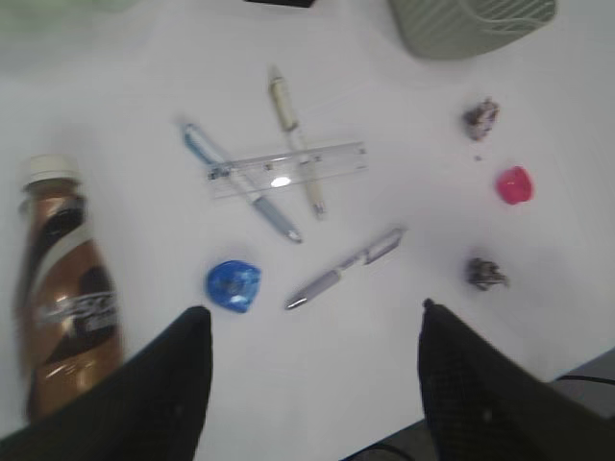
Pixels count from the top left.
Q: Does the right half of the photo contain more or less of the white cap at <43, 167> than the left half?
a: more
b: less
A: b
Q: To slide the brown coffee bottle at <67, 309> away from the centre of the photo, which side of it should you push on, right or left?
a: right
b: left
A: a
